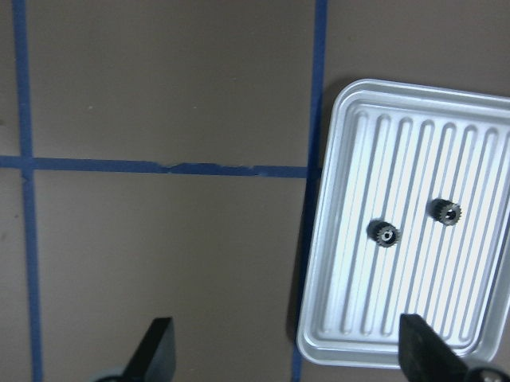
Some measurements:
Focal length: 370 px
Please find the distance between the ribbed metal tray @ (409,146) and the gripper's fingertips.

Looks like 23 cm.

Which direction and how far sideways to align the fingertips with the gear @ (445,211)?

About 15 cm right, I think.

Which way in the onboard image, up or down, gets the tool pointing at the gear @ (445,211)?

Should be up.

What is the remaining forward travel for the fingers to reach the gear @ (445,211)?

About 17 cm.

